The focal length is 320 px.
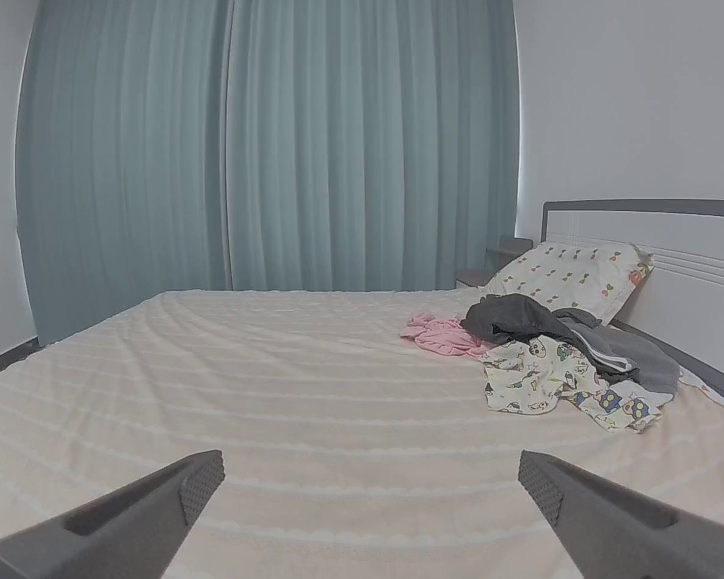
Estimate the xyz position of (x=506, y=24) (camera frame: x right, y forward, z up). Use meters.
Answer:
(0.872, 1.491, 1.639)

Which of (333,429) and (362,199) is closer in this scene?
(333,429)

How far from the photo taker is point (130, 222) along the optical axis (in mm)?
1611

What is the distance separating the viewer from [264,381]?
2.205 feet

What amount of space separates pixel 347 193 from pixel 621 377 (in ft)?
4.83

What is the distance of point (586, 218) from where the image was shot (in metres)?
1.12

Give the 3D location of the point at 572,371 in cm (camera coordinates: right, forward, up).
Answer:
(44.1, 57.1, -17.0)

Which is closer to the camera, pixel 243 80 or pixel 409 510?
pixel 409 510

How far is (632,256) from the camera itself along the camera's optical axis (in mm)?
810

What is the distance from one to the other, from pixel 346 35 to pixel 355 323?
5.169 ft

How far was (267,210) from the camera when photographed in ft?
5.44

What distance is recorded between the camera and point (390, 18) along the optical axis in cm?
145.8

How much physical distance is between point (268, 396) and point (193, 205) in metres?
1.43

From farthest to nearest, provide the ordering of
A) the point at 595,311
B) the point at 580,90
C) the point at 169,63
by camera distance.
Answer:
the point at 169,63
the point at 580,90
the point at 595,311

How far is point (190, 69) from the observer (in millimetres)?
1436

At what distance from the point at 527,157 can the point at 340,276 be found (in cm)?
128.1

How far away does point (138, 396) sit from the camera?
561 mm

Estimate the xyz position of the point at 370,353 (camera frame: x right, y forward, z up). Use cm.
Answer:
(2.1, 81.1, -16.6)

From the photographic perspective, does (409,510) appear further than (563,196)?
No

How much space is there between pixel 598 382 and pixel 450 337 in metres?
0.38

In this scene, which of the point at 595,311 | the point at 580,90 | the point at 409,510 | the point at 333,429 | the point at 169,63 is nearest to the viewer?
the point at 409,510

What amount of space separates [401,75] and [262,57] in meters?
0.77

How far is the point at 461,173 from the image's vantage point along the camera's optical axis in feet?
5.74
